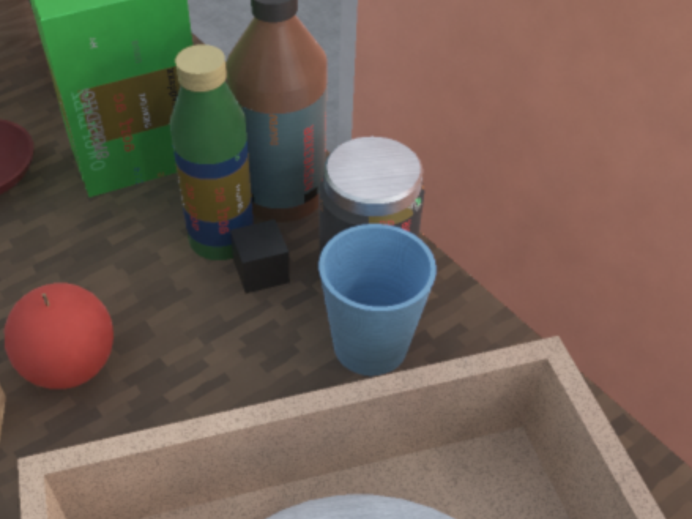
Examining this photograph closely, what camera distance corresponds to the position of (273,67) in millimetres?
552

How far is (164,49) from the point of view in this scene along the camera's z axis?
0.60 m

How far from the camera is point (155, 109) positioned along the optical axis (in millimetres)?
628

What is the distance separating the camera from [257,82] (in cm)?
55.6

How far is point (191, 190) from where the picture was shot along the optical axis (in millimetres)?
571

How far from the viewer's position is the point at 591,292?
0.96m

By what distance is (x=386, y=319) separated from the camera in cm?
49.8

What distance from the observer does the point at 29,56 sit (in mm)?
784
